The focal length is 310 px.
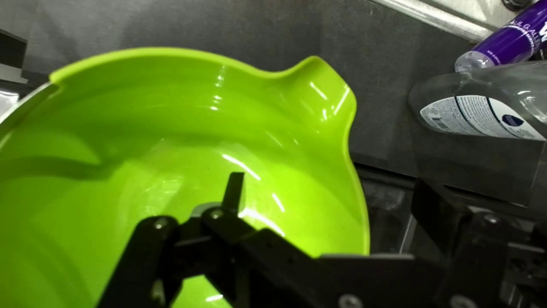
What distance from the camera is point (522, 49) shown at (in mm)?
344

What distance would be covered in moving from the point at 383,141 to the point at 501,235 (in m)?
0.279

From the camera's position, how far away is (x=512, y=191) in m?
0.423

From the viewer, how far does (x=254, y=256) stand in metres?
0.087

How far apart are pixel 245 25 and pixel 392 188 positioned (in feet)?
0.713

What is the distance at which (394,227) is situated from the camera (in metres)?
0.292

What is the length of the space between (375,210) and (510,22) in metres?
0.286

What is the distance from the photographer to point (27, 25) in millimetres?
278

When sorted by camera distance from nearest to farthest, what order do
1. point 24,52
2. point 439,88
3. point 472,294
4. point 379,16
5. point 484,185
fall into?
point 472,294
point 24,52
point 439,88
point 379,16
point 484,185

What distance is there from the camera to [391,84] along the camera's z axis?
1.219 ft

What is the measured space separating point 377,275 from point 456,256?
23mm

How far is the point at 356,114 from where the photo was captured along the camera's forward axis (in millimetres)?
365

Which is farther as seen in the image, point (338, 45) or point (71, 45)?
point (338, 45)

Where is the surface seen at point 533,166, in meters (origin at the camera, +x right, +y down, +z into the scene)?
(0.356, 0.016, 0.429)

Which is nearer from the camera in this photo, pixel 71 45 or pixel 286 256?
pixel 286 256

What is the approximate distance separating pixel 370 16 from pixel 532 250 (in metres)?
0.312

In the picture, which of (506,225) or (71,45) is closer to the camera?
(506,225)

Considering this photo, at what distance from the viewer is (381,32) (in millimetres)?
362

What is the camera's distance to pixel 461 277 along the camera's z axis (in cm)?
7.7

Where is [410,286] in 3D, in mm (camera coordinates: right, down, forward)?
(37, 36, 85)

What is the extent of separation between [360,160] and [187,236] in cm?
29.3

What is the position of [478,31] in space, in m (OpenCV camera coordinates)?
(0.256, -0.152, 0.391)

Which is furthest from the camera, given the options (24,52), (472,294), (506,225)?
(24,52)
